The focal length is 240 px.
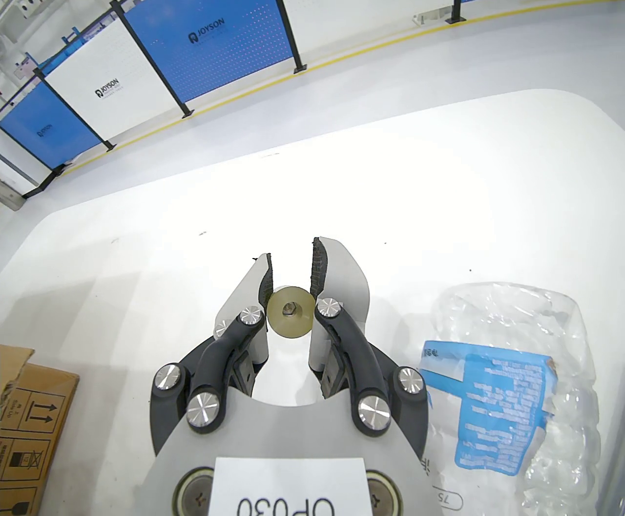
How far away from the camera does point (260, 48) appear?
2.07 m

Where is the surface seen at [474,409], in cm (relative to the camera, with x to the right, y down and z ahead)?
(6.4, 5.8, 8.1)

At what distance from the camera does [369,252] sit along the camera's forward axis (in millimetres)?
194

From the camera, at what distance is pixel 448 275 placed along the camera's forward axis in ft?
0.53

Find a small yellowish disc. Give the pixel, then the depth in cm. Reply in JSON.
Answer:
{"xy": [289, 317], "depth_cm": 11.4}

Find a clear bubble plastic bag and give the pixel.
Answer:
(508, 381)

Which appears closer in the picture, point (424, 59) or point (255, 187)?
point (255, 187)

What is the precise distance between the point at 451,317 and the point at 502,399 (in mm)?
76

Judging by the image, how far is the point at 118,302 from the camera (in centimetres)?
27.2

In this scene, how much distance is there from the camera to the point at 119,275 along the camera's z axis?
30.0cm

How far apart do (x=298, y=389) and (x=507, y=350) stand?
121mm

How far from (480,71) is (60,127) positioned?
4288 millimetres

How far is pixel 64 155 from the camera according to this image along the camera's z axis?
3.02 m

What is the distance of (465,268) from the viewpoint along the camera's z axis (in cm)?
16.1

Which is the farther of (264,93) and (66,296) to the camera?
(264,93)

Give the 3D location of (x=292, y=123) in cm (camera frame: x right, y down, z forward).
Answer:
(-5.7, -94.2, 170.5)

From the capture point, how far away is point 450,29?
5.606 feet

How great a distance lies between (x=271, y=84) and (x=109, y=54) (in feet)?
5.17

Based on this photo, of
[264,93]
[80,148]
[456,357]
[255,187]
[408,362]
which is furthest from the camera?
[80,148]
